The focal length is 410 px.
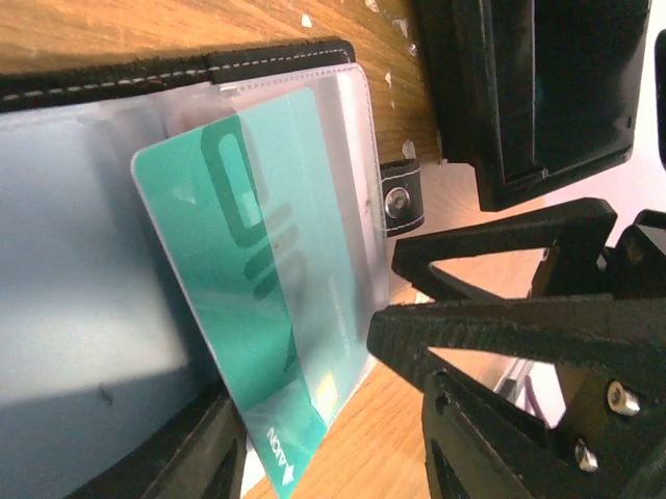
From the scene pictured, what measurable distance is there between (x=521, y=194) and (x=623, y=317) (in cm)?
9.7

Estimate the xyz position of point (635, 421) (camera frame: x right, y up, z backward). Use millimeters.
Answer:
(70, -39, -93)

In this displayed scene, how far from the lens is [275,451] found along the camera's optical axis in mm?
92

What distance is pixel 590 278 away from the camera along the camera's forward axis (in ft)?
0.489

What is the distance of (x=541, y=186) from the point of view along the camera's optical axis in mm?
178

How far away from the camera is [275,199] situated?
0.087 m

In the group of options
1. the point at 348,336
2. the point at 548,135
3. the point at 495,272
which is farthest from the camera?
the point at 495,272

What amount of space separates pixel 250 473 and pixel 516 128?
15.4 cm

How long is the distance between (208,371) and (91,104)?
0.185 feet

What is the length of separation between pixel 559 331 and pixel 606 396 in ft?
0.074

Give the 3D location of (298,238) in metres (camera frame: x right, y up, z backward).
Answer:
(-0.008, 0.004, -0.096)

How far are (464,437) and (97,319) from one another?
0.066 metres

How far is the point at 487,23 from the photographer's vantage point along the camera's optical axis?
131mm

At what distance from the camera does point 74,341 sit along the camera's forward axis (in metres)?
0.064

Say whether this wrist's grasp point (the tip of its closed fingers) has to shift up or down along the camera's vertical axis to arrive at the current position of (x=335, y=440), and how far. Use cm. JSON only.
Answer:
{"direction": "down", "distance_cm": 3.5}

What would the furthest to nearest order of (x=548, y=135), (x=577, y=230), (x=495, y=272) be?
(x=495, y=272), (x=548, y=135), (x=577, y=230)

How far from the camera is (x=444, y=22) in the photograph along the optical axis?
14.9 centimetres

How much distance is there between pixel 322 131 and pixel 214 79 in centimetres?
2.7

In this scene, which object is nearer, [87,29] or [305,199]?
[87,29]

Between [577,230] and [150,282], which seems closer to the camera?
[150,282]

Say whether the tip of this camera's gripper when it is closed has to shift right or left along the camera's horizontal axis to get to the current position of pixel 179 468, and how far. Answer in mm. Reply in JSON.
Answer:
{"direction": "left", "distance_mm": 24}

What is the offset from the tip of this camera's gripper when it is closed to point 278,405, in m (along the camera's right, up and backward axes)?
(-0.013, -0.001, 0.002)

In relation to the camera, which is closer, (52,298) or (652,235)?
(52,298)

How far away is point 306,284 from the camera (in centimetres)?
10.1

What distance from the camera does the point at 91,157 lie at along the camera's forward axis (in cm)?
6.4

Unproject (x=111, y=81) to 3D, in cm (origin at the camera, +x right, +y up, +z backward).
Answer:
(-3.8, 3.0, -7.1)

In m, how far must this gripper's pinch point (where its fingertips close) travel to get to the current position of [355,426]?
0.075
